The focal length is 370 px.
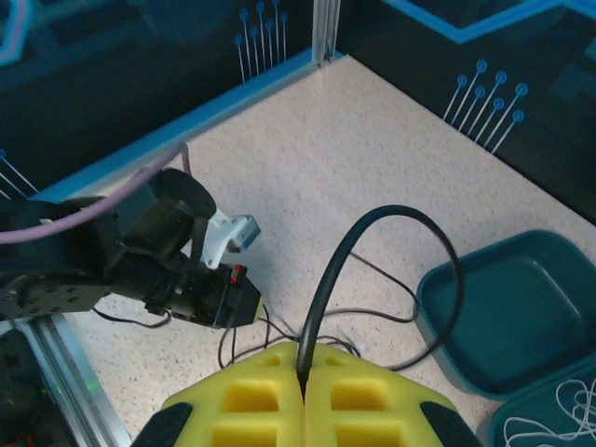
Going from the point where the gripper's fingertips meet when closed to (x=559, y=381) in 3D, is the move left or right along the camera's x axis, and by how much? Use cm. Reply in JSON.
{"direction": "right", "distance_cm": 28.4}

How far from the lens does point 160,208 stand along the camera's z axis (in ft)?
0.903

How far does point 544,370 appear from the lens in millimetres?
444

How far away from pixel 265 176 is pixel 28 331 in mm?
399

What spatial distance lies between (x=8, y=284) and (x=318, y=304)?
235mm

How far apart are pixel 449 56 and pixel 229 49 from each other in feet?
1.279

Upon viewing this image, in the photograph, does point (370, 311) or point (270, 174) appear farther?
point (270, 174)

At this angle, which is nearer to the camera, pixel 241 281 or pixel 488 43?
pixel 241 281

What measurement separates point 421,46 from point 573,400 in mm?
585

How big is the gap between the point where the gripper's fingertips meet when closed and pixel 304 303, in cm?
41.9

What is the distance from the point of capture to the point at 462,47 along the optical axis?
0.588m

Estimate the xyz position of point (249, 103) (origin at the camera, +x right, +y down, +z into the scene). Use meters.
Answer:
(-0.099, -0.244, 0.721)

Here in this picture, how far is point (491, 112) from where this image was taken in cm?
61.1

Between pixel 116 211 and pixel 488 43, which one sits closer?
pixel 116 211

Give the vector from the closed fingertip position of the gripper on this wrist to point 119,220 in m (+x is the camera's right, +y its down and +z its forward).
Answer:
(-0.139, -0.040, 0.186)

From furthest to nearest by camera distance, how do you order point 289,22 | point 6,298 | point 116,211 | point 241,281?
point 289,22
point 241,281
point 116,211
point 6,298

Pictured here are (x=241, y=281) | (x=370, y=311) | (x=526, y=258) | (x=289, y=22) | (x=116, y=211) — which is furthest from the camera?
(x=289, y=22)

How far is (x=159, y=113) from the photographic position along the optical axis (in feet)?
2.178

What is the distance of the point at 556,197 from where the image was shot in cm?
60.5

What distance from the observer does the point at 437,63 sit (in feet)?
2.099

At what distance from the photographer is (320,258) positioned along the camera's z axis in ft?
1.776

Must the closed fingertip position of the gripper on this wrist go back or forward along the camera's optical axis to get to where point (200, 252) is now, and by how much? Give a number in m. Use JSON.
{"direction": "forward", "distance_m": 0.232}

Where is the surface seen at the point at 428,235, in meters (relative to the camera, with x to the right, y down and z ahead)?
(0.200, 0.012, 0.563)

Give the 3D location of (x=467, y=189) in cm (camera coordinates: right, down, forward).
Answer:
(28.1, -6.3, 60.9)

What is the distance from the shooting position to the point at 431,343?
44.1 cm

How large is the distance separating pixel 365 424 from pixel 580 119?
2.064ft

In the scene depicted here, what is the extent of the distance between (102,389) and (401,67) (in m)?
0.722
